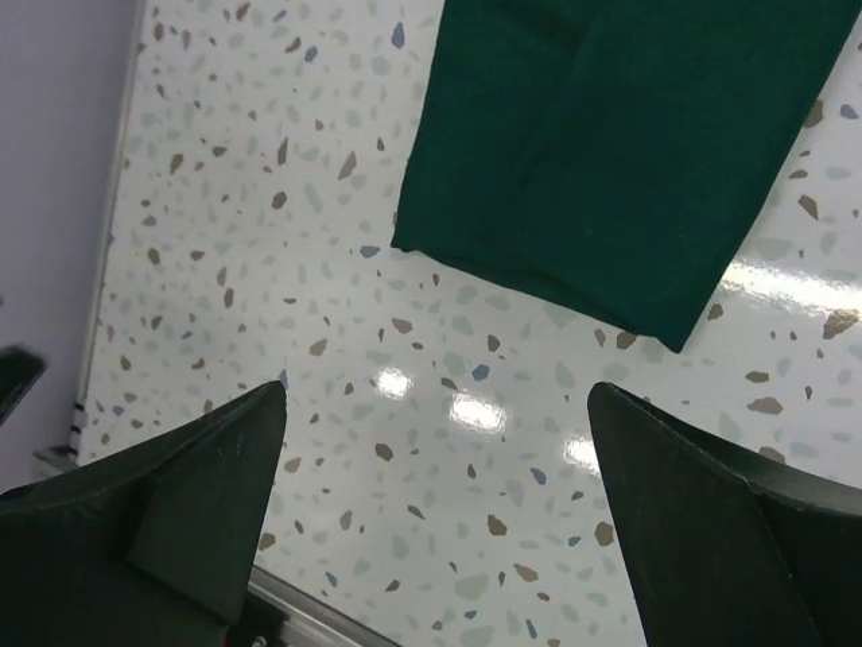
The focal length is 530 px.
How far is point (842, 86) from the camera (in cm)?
33.7
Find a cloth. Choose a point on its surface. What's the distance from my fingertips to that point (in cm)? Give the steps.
Where the fingertips would meet: at (436, 395), depth ≈ 14.9 cm
Cloth: at (602, 144), depth ≈ 36.4 cm
Forward = object depth - fingertip depth = 36.4 - 14.9 = 21.5 cm
Right of the fingertips ≈ 11.3 cm
Down from the fingertips ≈ -14.7 cm
Distance = √(forward² + right² + down²) = √(21.5² + 11.3² + (-14.7)²) = 28.4 cm
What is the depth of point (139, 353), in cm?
58.5
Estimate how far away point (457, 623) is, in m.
0.458
